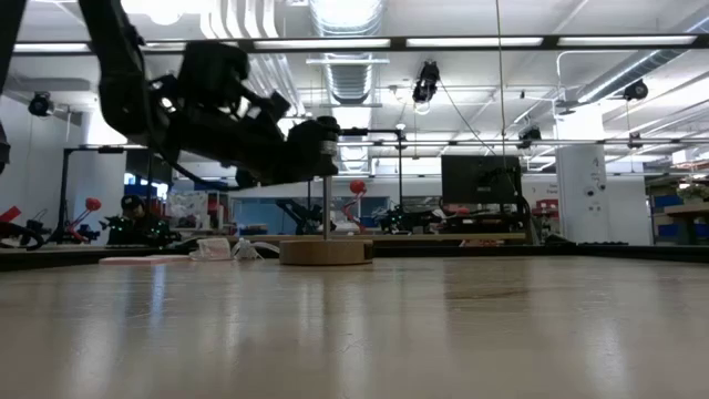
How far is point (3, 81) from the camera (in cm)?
41.0
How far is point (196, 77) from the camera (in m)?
0.41
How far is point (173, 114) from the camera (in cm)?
45.8
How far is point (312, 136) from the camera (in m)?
0.42
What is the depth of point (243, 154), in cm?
43.8
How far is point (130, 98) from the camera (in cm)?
38.4
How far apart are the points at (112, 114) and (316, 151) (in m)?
0.22
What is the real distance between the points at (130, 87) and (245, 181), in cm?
18.4
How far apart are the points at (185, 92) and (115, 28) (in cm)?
9.7
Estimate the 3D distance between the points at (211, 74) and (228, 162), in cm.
10.2
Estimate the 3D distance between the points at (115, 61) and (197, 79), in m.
0.09
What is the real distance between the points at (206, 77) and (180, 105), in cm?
5.1
